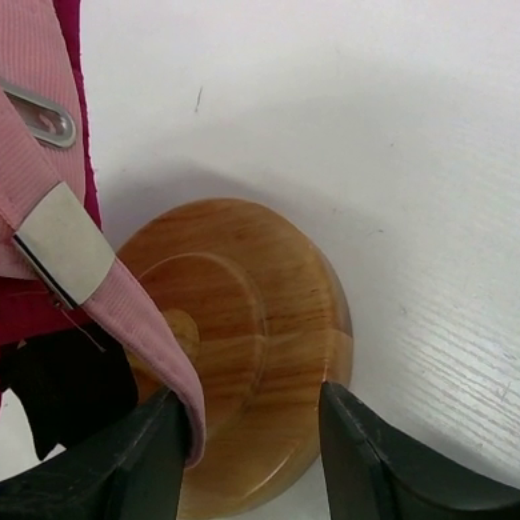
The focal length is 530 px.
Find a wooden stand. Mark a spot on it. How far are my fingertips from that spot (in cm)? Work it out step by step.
Where the fingertips would meet: at (244, 384), depth ≈ 14.9 cm
Wooden stand: at (250, 299), depth ≈ 23.2 cm
Forward = object depth - fingertip depth = 23.2 - 14.9 = 8.3 cm
Right of the fingertips ≈ 0.1 cm
Down from the fingertips ≈ -2.7 cm
Total distance = sqrt(forward^2 + right^2 + down^2) = sqrt(8.3^2 + 0.1^2 + (-2.7)^2) = 8.7 cm
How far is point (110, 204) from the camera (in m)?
0.330
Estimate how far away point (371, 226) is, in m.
0.236
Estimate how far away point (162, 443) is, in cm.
11.0
